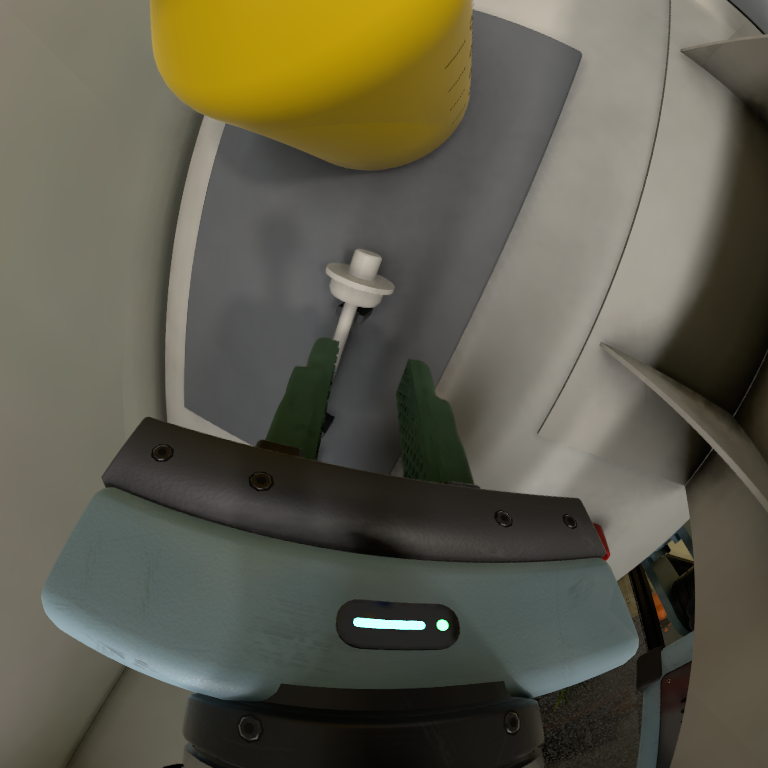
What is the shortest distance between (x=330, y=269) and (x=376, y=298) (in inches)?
1.19

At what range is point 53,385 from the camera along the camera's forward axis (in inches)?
6.60

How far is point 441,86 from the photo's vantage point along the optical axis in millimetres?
85

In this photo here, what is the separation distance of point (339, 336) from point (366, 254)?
0.053 meters

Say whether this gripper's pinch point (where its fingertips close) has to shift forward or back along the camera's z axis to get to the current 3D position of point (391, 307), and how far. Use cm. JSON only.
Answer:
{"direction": "forward", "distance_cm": 6.1}

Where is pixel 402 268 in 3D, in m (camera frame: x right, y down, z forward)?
(0.012, -0.073, 0.200)

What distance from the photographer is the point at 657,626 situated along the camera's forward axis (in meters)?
0.839

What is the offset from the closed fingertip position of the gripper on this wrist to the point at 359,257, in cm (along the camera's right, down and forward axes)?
(-0.6, -6.1, 1.9)

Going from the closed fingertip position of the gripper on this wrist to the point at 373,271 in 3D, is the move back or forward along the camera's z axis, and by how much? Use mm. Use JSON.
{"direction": "forward", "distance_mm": 24}

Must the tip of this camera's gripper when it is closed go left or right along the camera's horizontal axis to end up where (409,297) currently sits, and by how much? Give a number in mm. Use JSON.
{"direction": "right", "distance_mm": 23}

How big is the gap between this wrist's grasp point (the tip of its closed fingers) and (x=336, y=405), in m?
0.111

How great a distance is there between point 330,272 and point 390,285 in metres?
0.036

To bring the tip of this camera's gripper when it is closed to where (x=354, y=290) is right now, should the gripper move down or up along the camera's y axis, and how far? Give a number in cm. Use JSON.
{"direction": "up", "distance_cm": 4.3}

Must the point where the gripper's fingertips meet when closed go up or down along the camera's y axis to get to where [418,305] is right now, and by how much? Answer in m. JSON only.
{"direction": "up", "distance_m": 0.043}

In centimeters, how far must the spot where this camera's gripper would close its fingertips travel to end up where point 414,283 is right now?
8.0

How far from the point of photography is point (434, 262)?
19.4 centimetres

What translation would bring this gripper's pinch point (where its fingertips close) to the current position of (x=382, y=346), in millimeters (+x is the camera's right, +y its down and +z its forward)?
(6, -18, 74)

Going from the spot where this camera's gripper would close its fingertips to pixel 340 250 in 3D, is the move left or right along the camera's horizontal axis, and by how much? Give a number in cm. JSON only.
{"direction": "left", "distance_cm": 2.1}

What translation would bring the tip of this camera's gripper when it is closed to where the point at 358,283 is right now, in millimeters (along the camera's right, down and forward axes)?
(-6, -44, 14)

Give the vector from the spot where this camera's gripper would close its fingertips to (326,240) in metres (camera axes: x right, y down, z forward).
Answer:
(-0.031, -0.087, 0.050)
